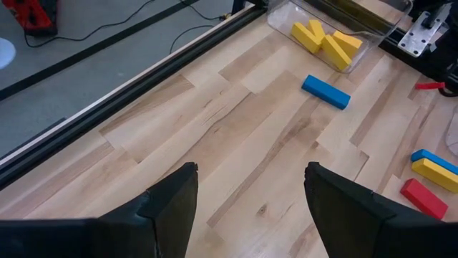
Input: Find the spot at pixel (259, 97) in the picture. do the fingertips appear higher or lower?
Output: lower
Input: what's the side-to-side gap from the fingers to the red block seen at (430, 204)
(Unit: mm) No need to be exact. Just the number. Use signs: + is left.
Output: -297
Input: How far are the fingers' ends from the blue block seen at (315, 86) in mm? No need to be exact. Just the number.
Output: 378
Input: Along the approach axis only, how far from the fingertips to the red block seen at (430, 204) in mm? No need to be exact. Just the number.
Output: 199
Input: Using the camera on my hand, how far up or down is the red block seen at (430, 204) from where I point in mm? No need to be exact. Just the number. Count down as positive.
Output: 172
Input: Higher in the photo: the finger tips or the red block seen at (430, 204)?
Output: the finger tips
